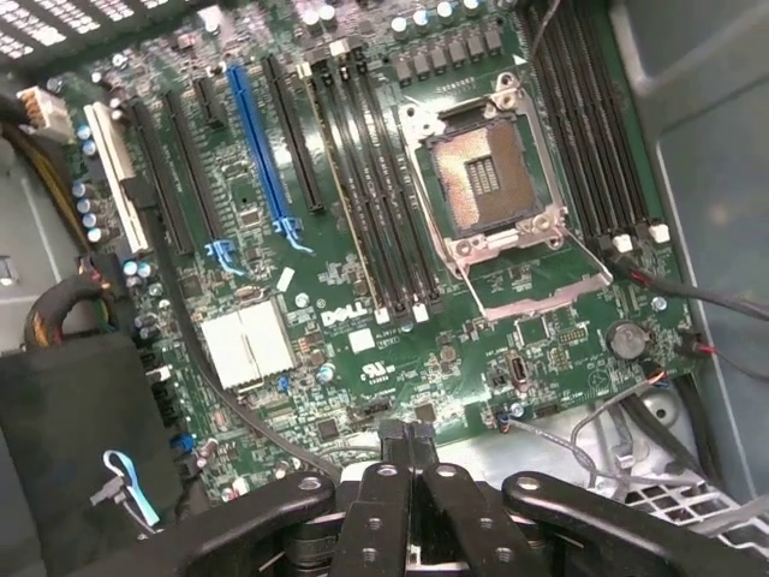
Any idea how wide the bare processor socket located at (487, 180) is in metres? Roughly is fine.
0.05

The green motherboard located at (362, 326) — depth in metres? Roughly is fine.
0.28

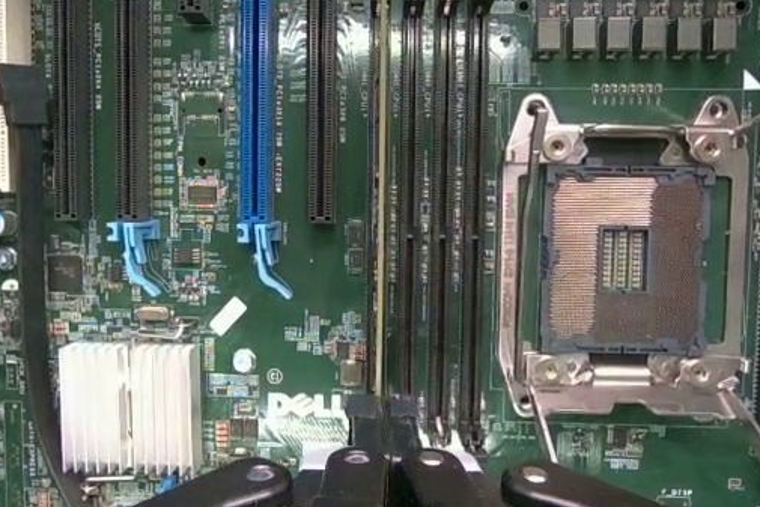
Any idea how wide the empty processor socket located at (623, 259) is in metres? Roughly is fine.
0.05

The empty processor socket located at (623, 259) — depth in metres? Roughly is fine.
0.19

